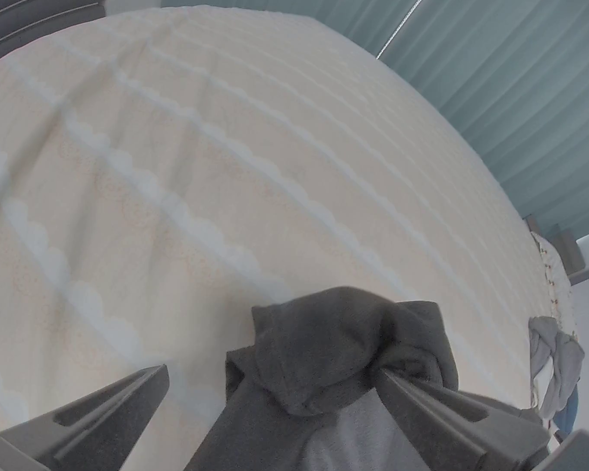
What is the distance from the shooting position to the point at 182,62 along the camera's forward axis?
21.3cm

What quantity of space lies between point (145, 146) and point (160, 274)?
0.333 ft

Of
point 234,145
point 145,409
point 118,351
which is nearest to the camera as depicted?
point 145,409

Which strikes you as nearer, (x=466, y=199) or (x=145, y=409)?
(x=145, y=409)

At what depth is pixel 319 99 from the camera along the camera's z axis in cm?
29.0

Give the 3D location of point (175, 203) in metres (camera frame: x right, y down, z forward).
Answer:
(-0.075, -0.022, 0.131)

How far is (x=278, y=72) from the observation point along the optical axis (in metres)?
0.29

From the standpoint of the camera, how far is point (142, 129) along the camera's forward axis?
0.478ft

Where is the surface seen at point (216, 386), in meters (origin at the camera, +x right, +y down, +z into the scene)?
(-0.039, 0.077, 0.094)

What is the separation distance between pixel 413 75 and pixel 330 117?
115.5 cm

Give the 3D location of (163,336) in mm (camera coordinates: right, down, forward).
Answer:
(-67, 51, 94)

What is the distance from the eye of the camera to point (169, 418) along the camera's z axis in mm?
76

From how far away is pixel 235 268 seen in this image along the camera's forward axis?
13.0 cm

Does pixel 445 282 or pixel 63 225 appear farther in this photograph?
pixel 445 282

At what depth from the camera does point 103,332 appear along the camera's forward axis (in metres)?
0.08

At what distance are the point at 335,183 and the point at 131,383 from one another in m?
0.21

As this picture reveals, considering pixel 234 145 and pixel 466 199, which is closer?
pixel 234 145

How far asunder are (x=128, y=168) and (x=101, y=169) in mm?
19

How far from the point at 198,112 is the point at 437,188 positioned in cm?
35.8

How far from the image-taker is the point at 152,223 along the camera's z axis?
118mm

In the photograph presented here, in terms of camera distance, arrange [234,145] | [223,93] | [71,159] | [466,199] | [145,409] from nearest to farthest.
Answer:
[145,409] < [71,159] < [234,145] < [223,93] < [466,199]

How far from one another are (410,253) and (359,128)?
18.8 cm

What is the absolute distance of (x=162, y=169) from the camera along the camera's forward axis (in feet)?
0.45
